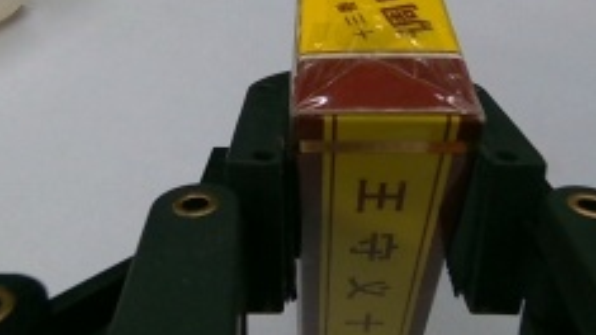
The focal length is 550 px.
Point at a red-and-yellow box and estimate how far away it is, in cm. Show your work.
Position in the image: (386, 112)
Opposite edges: (298, 159), (470, 159)
Apparent span = 470 - 298 = 172 px
Physical span ≈ 2.3 cm
Distance = focal length · physical span / apparent span = 550 · 2.3 / 172 = 7.4 cm
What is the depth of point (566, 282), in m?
0.063
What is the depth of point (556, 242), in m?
0.066
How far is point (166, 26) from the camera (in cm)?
30.6
